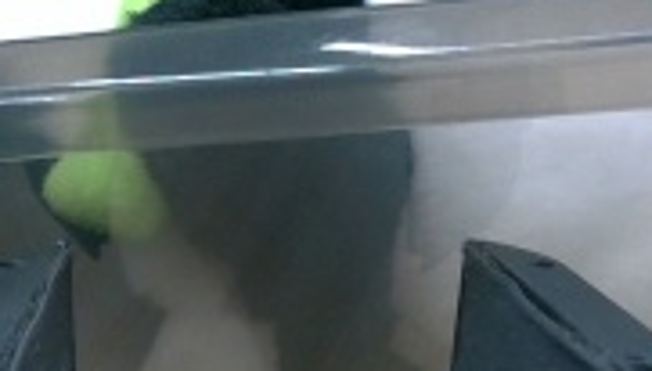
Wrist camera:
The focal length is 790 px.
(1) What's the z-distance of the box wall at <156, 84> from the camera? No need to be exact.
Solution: ~8 cm
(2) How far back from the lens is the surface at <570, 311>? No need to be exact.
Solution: ~8 cm
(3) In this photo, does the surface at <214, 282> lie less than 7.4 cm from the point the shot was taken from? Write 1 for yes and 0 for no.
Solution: 0
